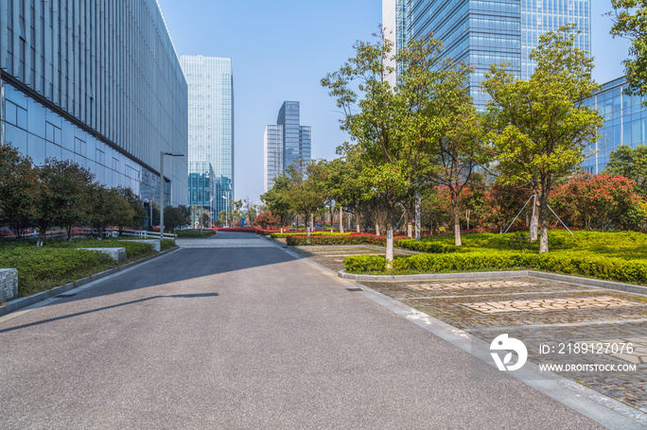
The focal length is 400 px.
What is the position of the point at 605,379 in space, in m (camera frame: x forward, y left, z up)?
(4.64, -3.27, -1.91)

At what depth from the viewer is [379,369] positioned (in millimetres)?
4927

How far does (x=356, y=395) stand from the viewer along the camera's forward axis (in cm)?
412

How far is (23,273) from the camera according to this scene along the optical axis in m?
10.1

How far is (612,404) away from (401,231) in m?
42.8

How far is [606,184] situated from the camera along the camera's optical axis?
30459mm

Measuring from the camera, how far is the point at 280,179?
2614 inches

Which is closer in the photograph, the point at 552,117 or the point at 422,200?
the point at 552,117

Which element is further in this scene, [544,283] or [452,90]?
[452,90]

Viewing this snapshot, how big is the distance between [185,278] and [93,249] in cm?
467

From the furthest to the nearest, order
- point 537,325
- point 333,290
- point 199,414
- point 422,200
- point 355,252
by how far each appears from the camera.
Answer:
point 422,200, point 355,252, point 333,290, point 537,325, point 199,414

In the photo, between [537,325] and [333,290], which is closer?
[537,325]

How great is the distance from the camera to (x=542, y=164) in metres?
17.0

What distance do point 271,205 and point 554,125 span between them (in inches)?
1980

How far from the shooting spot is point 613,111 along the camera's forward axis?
58.4 meters

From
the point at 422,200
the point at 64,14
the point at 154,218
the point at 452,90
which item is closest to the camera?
the point at 452,90

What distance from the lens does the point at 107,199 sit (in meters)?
26.0

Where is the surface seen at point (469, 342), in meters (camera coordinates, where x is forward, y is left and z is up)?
(6.13, -2.24, -1.96)

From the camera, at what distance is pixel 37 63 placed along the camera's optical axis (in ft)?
83.3

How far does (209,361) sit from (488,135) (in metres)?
17.3

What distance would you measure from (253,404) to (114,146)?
4499cm

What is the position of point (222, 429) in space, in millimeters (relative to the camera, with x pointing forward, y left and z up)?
(3422, 864, -1843)

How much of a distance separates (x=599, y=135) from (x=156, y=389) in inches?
876
